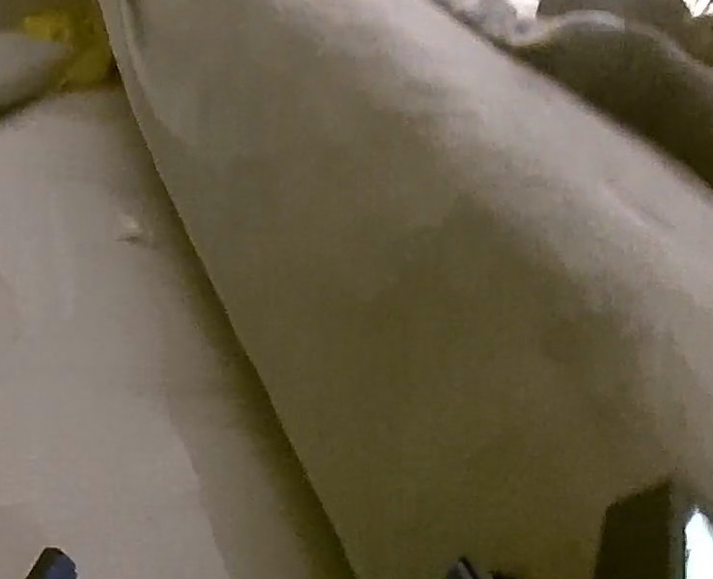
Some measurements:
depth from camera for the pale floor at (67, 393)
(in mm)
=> 603 mm from the camera.
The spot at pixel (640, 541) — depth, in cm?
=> Looks like 14.5 cm.
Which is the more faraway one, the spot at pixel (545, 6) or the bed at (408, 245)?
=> The spot at pixel (545, 6), by depth.
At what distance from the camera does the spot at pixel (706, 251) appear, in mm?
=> It's roughly 375 mm from the lens.
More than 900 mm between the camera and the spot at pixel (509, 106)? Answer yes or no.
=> no
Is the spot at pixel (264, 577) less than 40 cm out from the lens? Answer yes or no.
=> no
